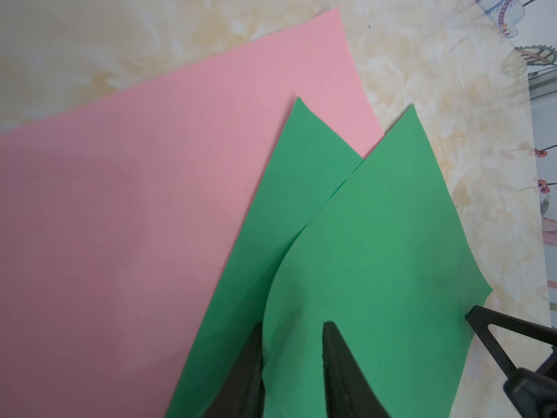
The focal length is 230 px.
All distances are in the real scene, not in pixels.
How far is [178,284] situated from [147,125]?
0.05 m

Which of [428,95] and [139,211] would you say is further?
[428,95]

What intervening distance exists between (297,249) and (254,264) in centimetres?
2.1

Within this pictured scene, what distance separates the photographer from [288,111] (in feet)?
0.36

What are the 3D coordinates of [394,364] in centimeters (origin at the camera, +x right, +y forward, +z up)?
(7.1, 13.9, -8.9)

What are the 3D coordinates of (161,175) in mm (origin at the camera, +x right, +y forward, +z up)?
(-40, 84, 11)

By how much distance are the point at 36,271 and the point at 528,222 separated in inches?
19.09

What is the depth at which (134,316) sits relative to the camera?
7.8 centimetres

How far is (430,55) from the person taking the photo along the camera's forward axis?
0.19 m

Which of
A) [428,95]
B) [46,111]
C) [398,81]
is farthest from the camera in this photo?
[428,95]

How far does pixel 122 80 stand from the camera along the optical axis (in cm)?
8.0

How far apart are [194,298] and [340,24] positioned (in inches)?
6.06

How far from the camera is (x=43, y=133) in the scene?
0.07 m

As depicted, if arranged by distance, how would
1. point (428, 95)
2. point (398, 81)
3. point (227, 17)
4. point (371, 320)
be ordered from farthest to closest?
point (428, 95) > point (398, 81) > point (371, 320) > point (227, 17)

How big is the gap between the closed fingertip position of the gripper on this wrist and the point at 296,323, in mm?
7

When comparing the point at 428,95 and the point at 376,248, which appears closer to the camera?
the point at 376,248

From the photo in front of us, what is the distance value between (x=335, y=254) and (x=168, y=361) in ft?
0.26

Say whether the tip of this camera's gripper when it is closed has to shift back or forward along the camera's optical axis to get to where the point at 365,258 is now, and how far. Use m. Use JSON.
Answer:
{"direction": "forward", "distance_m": 0.033}

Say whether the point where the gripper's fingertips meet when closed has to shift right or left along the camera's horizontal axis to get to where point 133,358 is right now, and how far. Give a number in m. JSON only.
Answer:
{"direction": "left", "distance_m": 0.053}

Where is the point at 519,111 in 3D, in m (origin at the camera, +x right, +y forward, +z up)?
(0.355, 0.313, 0.134)

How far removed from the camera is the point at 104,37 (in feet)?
0.26

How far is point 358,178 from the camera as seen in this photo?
130 millimetres

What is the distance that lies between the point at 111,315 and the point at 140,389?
0.95 inches

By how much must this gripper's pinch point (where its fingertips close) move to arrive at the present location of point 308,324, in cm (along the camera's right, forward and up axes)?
(0.6, 1.1, -0.1)

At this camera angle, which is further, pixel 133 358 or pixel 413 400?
pixel 413 400

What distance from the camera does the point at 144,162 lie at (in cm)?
8.2

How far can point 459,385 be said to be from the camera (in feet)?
0.59
